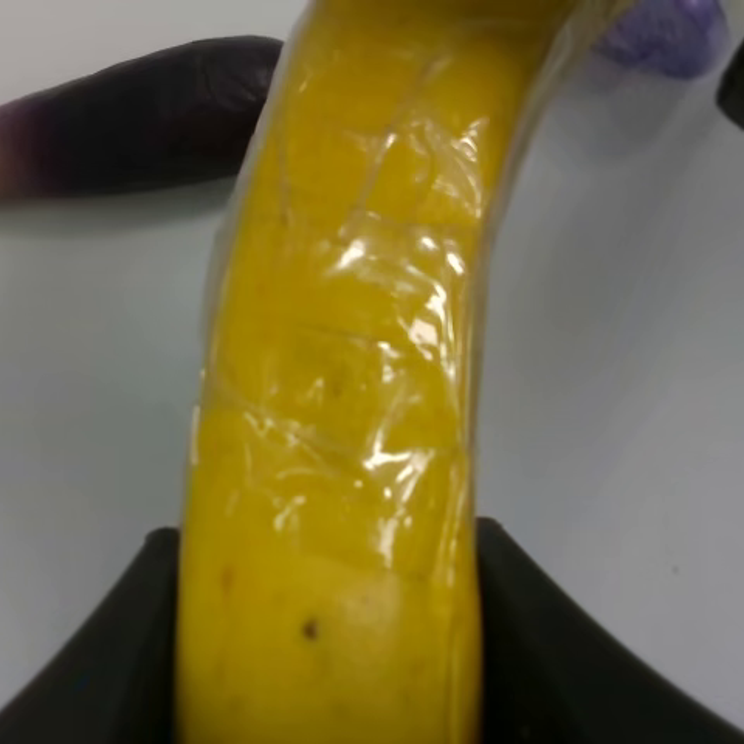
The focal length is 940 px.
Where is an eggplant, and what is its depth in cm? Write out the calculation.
Position in the image: (169, 117)
Edge pixels: (85, 77), (104, 192)
Apparent size = √((104 − 85)² + (192 − 77)²) = 117 px
Physical size ≈ 3.6 cm
Distance = focal length × physical size / apparent size = 940 × 3.6 / 117 = 28.9 cm
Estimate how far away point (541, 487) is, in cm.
30.3
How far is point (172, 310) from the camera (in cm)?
33.0
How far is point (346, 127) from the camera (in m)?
0.103
